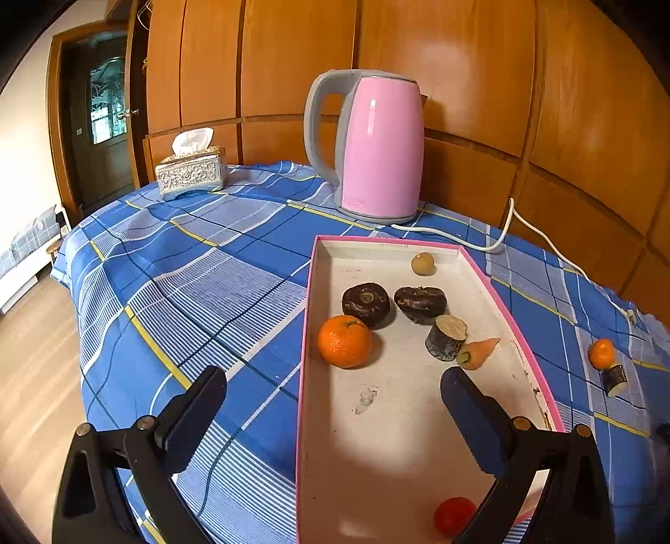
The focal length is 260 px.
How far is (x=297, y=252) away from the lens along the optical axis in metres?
0.33

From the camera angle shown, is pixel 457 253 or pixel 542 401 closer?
pixel 542 401

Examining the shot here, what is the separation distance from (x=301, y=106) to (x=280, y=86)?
0.09m

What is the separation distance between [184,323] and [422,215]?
418 millimetres

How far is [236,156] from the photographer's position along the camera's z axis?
714 millimetres

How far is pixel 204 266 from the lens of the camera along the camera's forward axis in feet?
0.97

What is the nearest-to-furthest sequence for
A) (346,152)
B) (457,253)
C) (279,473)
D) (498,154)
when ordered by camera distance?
1. (279,473)
2. (457,253)
3. (346,152)
4. (498,154)

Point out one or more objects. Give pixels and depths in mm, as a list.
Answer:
- dark round fruit (367,302): 219 mm
- small carrot (478,354): 182 mm

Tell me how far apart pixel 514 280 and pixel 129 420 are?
50.3cm

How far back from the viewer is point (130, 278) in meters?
0.27

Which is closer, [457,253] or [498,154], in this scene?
[457,253]

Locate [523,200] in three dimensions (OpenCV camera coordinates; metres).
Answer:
(0.392, -0.188, 0.399)

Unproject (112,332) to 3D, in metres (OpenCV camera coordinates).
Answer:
(-0.245, 0.046, 0.206)

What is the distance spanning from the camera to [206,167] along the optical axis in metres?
0.50

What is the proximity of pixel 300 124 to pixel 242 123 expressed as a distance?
22.1 centimetres

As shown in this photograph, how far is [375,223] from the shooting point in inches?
15.30

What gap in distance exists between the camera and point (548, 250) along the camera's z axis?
403mm

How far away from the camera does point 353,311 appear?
21.8 cm
